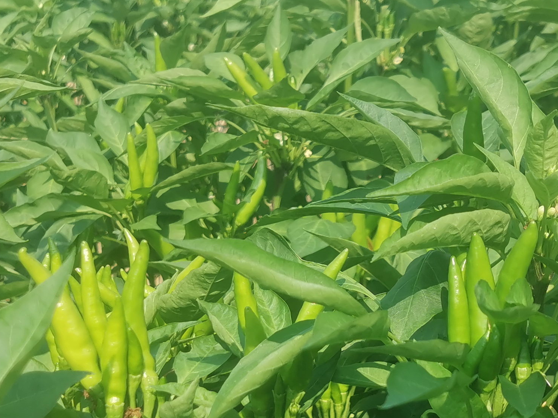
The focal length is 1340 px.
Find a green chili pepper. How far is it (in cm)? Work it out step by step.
Location: (141, 323)
Endpoints: (138, 245), (150, 417)
Apparent span = sqrt((150 - 138)^2 + (417 - 245)^2) = 172 px
True span: about 8.2 cm
Depth = focal length * true span / apparent span = 1340 * 8.2 / 172 = 63.9 cm
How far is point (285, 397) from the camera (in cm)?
59.1
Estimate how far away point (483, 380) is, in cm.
54.1
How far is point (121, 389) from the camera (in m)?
0.621
